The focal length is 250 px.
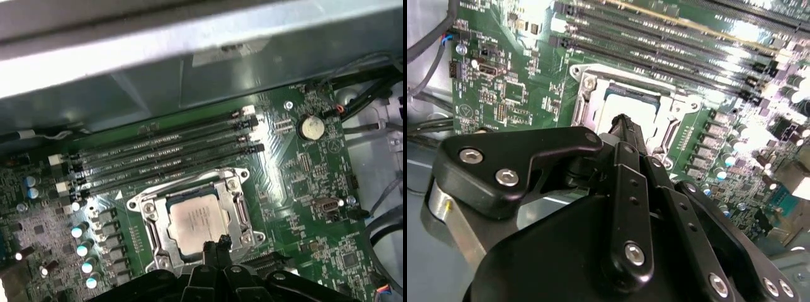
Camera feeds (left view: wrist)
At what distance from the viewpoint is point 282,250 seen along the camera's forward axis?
217 mm

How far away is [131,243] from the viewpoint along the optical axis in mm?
204

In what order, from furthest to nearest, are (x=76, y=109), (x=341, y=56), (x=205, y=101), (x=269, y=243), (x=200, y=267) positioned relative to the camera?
(x=269, y=243) → (x=205, y=101) → (x=341, y=56) → (x=76, y=109) → (x=200, y=267)

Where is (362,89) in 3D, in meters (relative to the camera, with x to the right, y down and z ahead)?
(0.155, -0.063, 0.237)

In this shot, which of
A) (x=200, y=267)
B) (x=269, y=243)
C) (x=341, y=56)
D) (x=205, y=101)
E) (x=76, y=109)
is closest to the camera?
(x=200, y=267)

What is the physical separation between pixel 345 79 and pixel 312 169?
96 mm

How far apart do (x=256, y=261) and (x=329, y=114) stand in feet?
0.462

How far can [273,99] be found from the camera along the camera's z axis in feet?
0.702

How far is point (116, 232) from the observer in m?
0.202

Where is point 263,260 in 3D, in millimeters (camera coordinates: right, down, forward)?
(53, 90, 210)

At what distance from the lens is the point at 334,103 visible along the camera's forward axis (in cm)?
20.8

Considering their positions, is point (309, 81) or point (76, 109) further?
point (309, 81)

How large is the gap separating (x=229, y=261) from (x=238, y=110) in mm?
122

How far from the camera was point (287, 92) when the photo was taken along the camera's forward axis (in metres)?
0.215

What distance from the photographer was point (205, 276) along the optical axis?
0.319 ft

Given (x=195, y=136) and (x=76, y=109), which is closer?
(x=76, y=109)

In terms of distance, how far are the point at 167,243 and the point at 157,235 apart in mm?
11

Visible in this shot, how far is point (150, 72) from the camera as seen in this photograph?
0.099 meters

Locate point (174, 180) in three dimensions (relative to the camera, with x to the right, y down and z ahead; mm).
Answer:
(-21, 21, 205)

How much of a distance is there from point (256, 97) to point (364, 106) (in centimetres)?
10.6

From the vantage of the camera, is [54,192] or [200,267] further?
[54,192]

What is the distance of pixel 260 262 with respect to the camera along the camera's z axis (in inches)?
8.23

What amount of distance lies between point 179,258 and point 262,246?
7.2 cm
